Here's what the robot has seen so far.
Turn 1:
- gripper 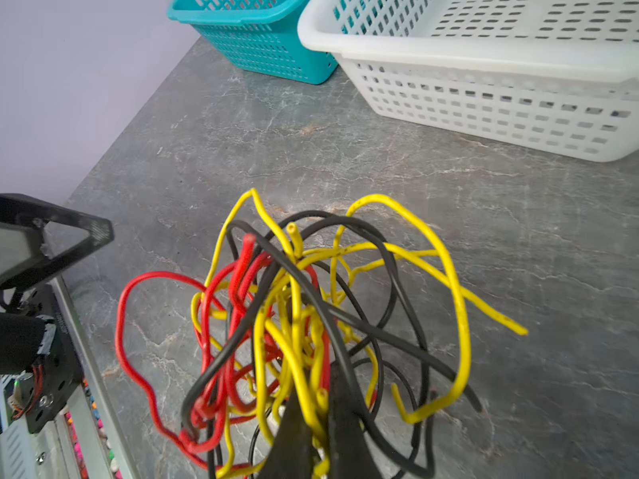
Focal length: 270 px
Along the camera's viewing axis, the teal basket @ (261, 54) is 33cm out.
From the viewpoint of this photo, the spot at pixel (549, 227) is 18cm away.
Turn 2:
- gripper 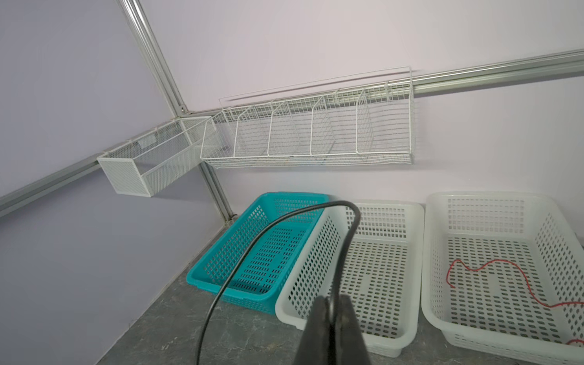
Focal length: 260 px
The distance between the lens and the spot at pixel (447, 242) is 64cm.
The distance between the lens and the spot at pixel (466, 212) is 62cm.
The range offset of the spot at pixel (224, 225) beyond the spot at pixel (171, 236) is 19cm.
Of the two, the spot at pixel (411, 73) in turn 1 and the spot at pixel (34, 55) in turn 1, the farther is the spot at pixel (34, 55) in turn 1.
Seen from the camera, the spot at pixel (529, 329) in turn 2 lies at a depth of 43cm.
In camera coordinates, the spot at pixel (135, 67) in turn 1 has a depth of 53cm.
